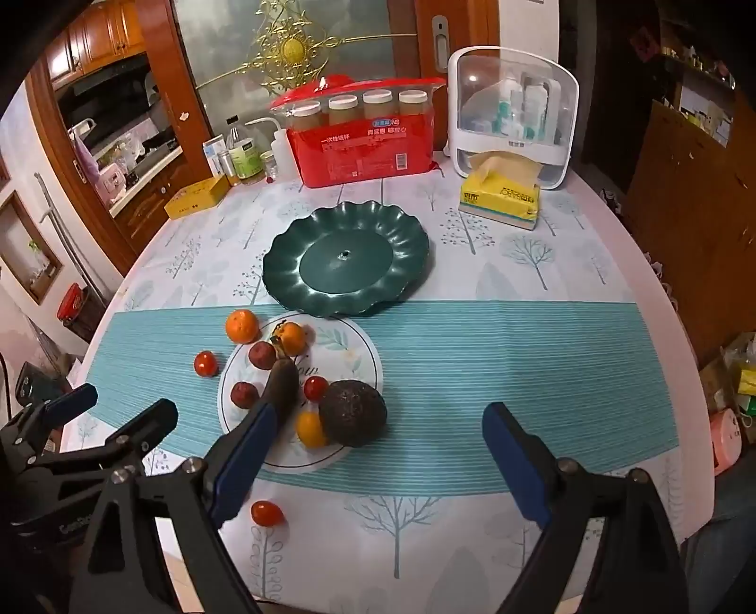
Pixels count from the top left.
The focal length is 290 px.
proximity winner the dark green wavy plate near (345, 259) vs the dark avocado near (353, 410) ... The dark avocado.
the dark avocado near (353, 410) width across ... 5.2 cm.
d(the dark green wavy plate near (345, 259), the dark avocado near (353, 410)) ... 21.1 cm.
